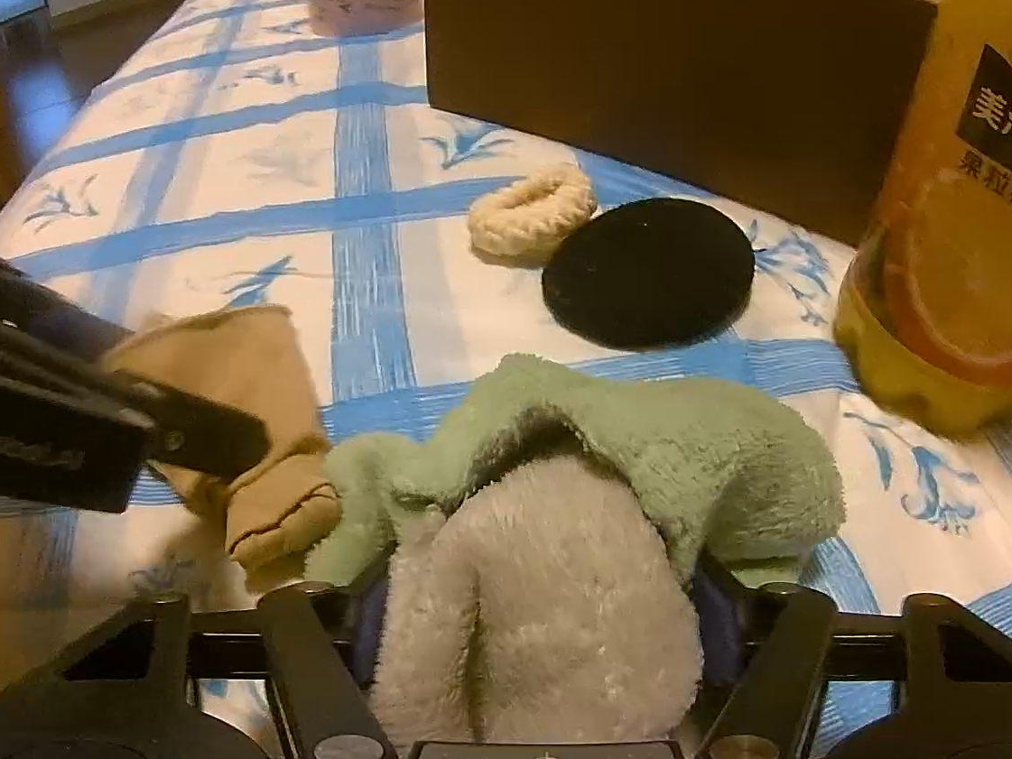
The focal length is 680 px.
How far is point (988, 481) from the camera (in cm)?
19.5
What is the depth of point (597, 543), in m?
0.102
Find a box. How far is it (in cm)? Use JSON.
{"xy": [729, 46], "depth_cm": 24.0}
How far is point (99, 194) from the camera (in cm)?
28.0
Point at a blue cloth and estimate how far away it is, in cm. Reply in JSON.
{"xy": [254, 161], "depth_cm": 29.7}
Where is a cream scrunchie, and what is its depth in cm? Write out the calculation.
Location: (524, 217)
Edge pixels: (472, 245), (590, 187)
Size in pixels = sqrt((590 - 472)**2 + (245 - 187)**2) = 131 px
True size ~ 5.0 cm
Depth = focal length * true size / size in pixels = 680 * 5.0 / 131 = 26.0 cm
